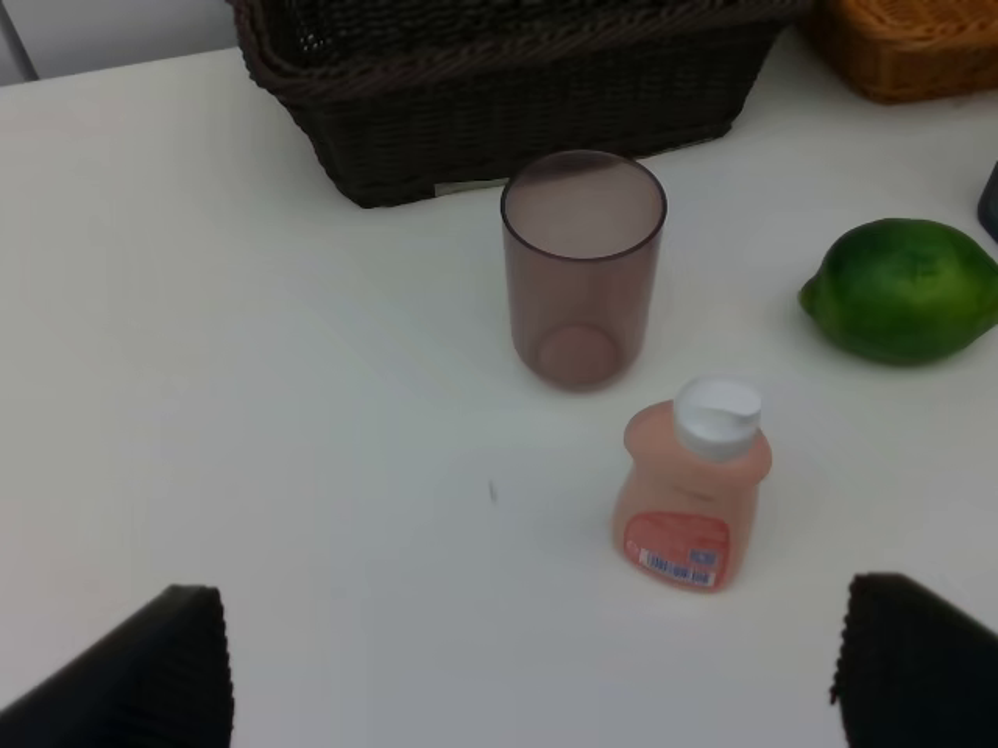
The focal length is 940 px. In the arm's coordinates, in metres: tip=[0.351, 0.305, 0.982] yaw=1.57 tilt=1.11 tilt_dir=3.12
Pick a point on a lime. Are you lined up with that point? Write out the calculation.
Lime: pixel (903, 290)
Where the gripper would land if lowered straight down: below the picture
Offset right in the picture ≈ 0.180 m
Offset up in the picture ≈ 0.244 m
Picture right, in the arm's axes = (cos(yaw), sin(yaw)) = (cos(1.57), sin(1.57)) = (0.001, 1.000)
Picture up, in the arm's axes = (-sin(yaw), cos(yaw)) = (-1.000, 0.001)
Move = offset right * picture right + offset up * picture up = 0.180 * (0.001, 1.000) + 0.244 * (-1.000, 0.001) = (-0.244, 0.180) m
New position = tip + move = (0.351, 0.305) + (-0.244, 0.180) = (0.107, 0.485) m
Distance to move = sqrt((-0.244)^2 + 0.180^2) = 0.303 m
Lined up (within 0.02 m)? 0.303 >= 0.02, so no
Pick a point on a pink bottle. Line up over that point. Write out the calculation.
Pink bottle: pixel (693, 485)
Where the gripper would land if lowered straight down: below the picture
Offset right in the picture ≈ 0.067 m
Offset up in the picture ≈ 0.127 m
Picture right, in the arm's axes = (cos(yaw), sin(yaw)) = (cos(1.57), sin(1.57)) = (0.001, 1.000)
Picture up, in the arm's axes = (-sin(yaw), cos(yaw)) = (-1.000, 0.001)
Move = offset right * picture right + offset up * picture up = 0.067 * (0.001, 1.000) + 0.127 * (-1.000, 0.001) = (-0.127, 0.067) m
New position = tip + move = (0.351, 0.305) + (-0.127, 0.067) = (0.224, 0.372) m
Distance to move = sqrt((-0.127)^2 + 0.067^2) = 0.144 m
Lined up before moving (within 0.02 m)? 0.144 >= 0.02, so no
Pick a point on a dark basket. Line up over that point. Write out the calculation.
Dark basket: pixel (499, 78)
Where the gripper would land if lowered straight down: below the picture
Offset right in the picture ≈ 0.001 m
Offset up in the picture ≈ 0.363 m
Picture right, in the arm's axes = (cos(yaw), sin(yaw)) = (cos(1.57), sin(1.57)) = (0.001, 1.000)
Picture up, in the arm's axes = (-sin(yaw), cos(yaw)) = (-1.000, 0.001)
Move = offset right * picture right + offset up * picture up = 0.001 * (0.001, 1.000) + 0.363 * (-1.000, 0.001) = (-0.363, 0.001) m
New position = tip + move = (0.351, 0.305) + (-0.363, 0.001) = (-0.012, 0.306) m
Distance to move = sqrt((-0.363)^2 + 0.001^2) = 0.363 m
Lined up before moving (within 0.02 m)? 0.363 >= 0.02, so no
